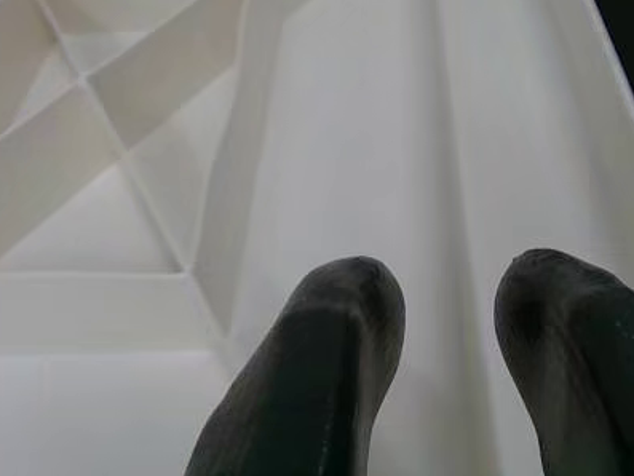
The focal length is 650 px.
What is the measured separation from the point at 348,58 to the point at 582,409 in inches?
6.34

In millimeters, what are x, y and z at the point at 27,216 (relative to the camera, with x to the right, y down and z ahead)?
(-73, -6, 175)

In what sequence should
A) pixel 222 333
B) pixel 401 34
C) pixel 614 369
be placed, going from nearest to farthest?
pixel 614 369, pixel 222 333, pixel 401 34

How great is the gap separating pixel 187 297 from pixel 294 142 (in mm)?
64

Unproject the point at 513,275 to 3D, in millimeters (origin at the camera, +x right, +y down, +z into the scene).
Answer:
(28, 5, 90)

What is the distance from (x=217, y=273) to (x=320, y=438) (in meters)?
0.087

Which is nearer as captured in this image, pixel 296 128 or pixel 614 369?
pixel 614 369

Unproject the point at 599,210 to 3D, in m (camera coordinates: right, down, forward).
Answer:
(0.069, -0.007, 0.153)

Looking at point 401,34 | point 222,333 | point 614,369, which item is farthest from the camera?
point 401,34

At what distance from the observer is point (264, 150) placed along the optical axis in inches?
7.14

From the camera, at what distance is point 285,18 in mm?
221

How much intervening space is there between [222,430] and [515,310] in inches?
1.72

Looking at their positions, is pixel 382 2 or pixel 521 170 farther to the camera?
pixel 382 2

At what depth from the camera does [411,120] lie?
185 millimetres

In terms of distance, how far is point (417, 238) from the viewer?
0.157 metres

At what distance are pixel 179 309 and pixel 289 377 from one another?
76 millimetres

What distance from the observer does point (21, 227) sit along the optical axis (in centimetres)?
17.4

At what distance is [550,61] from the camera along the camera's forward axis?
0.634 feet

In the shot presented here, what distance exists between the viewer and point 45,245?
172 mm

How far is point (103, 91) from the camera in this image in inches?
7.13

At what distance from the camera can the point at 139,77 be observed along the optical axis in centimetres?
18.6

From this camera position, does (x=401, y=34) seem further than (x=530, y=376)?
Yes

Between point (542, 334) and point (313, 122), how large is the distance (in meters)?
0.122
